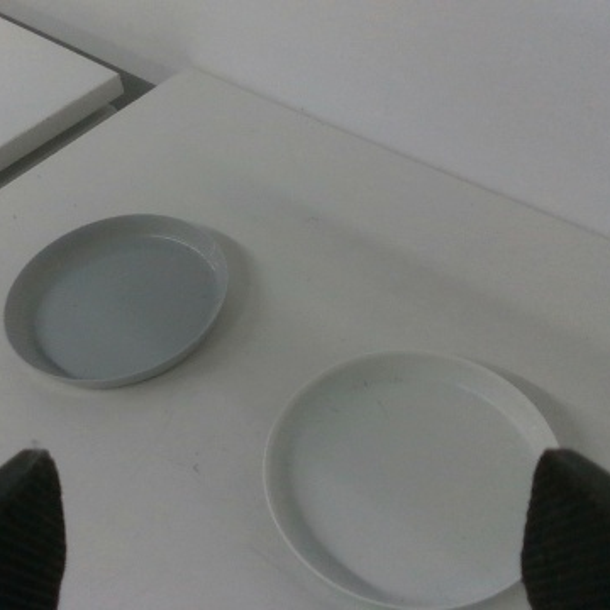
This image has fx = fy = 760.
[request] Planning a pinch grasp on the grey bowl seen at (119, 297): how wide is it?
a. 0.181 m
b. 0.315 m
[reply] a. 0.181 m
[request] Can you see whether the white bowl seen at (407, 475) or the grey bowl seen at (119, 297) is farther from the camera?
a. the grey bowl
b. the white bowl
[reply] a. the grey bowl
